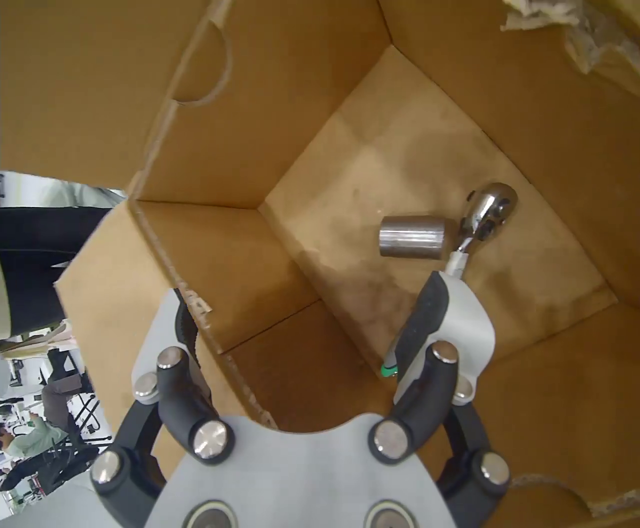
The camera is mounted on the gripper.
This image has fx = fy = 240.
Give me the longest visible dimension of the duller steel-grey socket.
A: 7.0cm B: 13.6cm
A

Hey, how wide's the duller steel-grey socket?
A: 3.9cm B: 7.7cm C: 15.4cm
A

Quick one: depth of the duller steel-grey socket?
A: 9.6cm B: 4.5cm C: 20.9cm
C

